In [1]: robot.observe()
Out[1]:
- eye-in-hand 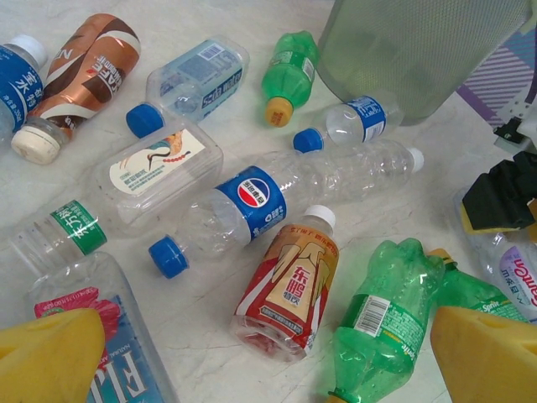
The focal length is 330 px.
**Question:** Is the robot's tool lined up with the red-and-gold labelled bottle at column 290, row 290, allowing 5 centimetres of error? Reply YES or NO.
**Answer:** NO.

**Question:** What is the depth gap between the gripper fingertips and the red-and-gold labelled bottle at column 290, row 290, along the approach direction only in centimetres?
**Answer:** 11.1

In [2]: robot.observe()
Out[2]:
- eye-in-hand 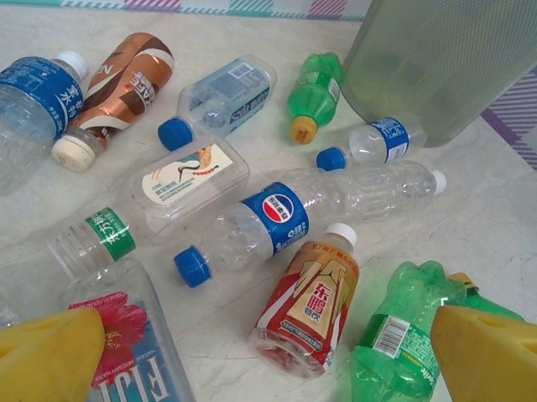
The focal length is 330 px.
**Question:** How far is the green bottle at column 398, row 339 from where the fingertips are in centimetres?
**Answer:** 19.1

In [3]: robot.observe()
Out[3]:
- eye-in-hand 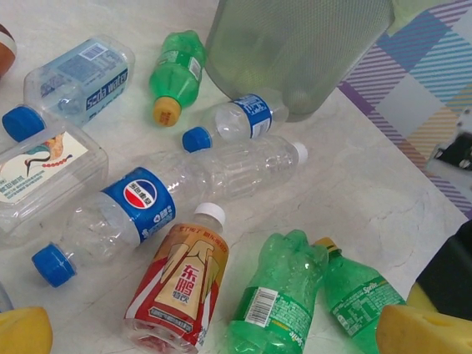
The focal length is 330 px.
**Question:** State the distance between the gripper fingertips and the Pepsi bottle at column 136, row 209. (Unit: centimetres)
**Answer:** 17.9

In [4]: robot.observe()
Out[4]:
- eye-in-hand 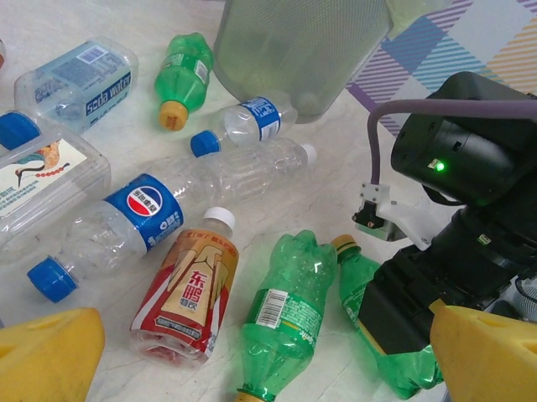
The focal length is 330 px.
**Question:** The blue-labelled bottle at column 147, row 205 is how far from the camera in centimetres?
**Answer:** 25.8

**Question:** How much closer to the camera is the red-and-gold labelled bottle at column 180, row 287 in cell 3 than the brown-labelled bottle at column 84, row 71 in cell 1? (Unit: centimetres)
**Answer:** 6.4

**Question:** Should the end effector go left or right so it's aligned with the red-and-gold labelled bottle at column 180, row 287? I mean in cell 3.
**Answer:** left

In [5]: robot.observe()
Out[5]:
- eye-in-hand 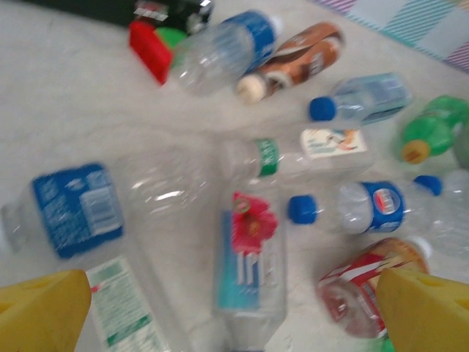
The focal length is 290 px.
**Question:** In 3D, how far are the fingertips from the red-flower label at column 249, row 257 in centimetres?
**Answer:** 13.2

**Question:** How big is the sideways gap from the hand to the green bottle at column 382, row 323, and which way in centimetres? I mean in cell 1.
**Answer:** right 8.6

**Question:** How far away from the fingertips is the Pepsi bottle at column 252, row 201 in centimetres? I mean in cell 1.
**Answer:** 17.6

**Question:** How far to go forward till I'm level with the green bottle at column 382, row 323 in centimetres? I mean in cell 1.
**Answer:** 10.8

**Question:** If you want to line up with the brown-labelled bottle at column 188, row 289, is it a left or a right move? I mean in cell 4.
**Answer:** left

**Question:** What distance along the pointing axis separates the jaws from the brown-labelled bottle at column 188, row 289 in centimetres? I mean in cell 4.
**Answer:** 11.4

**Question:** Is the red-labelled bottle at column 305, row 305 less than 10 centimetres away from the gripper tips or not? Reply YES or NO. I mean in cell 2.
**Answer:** NO.

